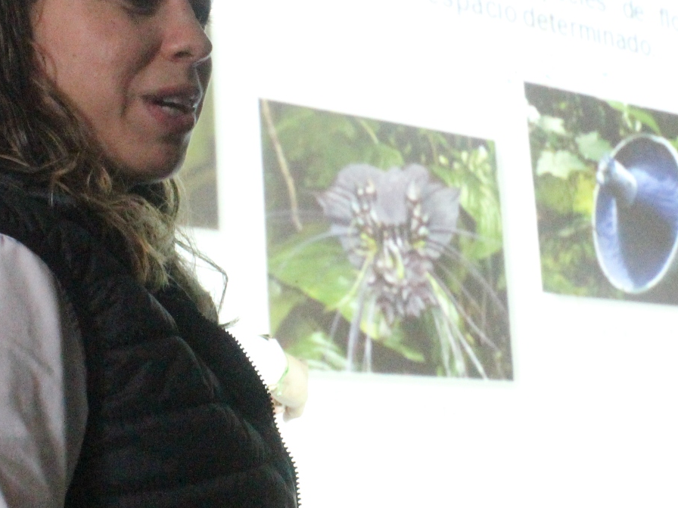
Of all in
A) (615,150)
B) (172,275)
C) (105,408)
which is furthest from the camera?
(615,150)

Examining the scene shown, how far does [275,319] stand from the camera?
1.87 meters

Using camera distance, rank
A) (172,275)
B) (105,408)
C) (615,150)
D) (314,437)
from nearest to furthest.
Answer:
(105,408), (172,275), (314,437), (615,150)

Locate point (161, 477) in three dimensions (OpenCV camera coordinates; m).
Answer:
(-0.10, 0.13, 0.86)

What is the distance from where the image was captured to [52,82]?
96 cm

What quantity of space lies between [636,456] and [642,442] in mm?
26

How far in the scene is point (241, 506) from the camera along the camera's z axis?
89cm

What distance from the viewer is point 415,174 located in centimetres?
208

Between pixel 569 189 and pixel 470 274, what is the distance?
0.88 ft

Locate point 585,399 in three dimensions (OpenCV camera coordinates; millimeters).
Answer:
(370, 219, 2190)

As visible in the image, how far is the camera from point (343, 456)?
1868mm

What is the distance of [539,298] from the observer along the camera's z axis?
2.19 metres

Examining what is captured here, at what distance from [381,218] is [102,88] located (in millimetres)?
1088

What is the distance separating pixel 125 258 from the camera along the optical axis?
927mm

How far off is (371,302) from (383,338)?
0.17ft

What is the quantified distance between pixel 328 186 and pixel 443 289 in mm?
233

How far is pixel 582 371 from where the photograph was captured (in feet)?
7.22

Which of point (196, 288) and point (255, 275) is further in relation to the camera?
point (255, 275)

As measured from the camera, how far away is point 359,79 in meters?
2.04

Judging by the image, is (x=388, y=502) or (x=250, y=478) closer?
(x=250, y=478)

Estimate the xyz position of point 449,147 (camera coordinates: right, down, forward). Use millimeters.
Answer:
(162, -156, 2132)

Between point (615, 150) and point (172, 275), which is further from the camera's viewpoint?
point (615, 150)

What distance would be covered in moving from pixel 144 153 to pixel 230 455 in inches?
8.4
